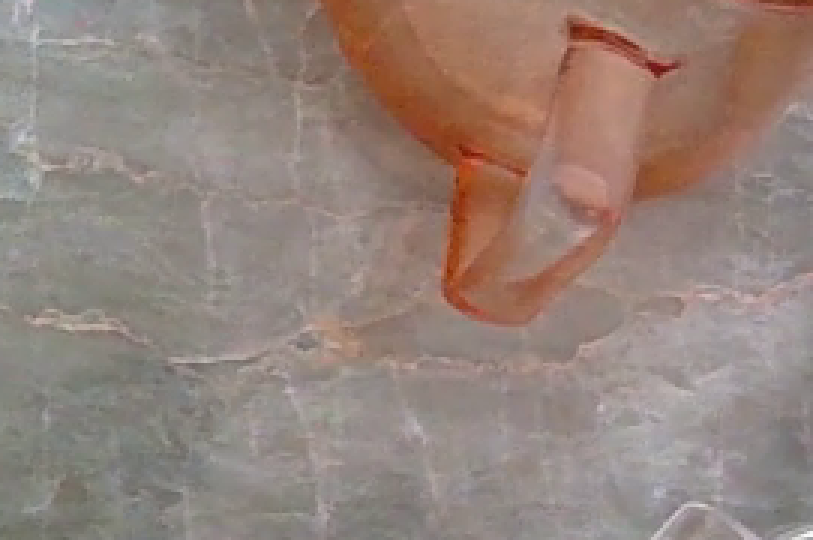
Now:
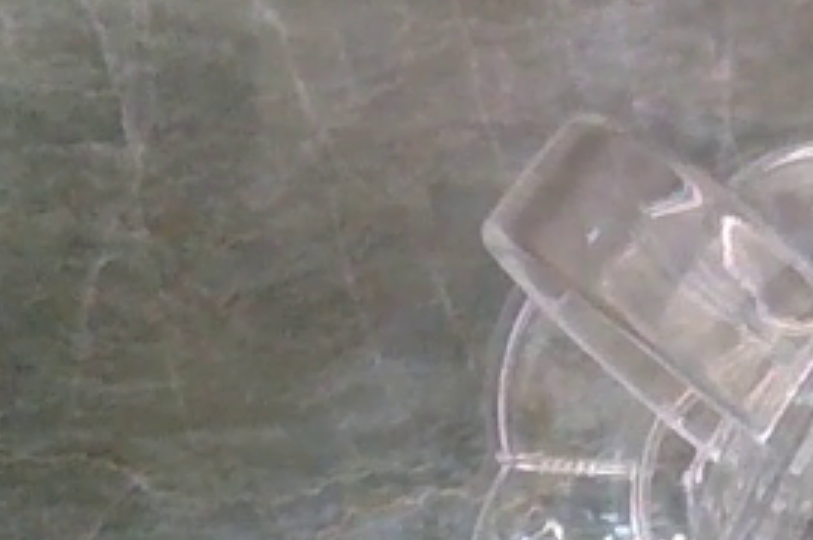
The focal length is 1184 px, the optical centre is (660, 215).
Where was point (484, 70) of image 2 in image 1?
[553, 467]
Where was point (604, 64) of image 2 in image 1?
[634, 464]
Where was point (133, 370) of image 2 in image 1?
out of view
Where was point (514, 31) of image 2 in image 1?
[575, 440]
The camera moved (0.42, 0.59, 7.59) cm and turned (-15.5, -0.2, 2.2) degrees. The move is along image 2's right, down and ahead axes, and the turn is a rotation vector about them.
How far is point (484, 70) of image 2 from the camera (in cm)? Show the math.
Same point in image 1: (553, 467)
Lens distortion: small
With the camera's turn undone = (553, 467) rotated by (15.5, 0.2, -2.2) degrees = (563, 147)
Disparity in x = 563 - 484 = 79 px
Pixels from centre = 563 - 660 = -97 px
Depth = (focal length * move right - pixels from centre * move ahead) / disparity = (1184 * 0.42 - (-97) * 7.59) / 79 = (497.28 - (-736.23)) / 79 = 1233.51 / 79 = 15.6 cm
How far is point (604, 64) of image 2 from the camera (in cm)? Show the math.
Same point in image 1: (634, 464)
Lens distortion: small
With the camera's turn undone = (634, 464) rotated by (15.5, 0.2, -2.2) degrees = (642, 141)
Disparity in y = 141 - 64 = 77 px
Pixels from centre = 141 - 215 = -74 px
Depth = (focal length * move down - pixels from centre * move ahead) / disparity = (1184 * 0.59 - (-74) * 7.59) / 77 = (698.56 - (-561.66)) / 77 = 1260.22 / 77 = 16.4 cm
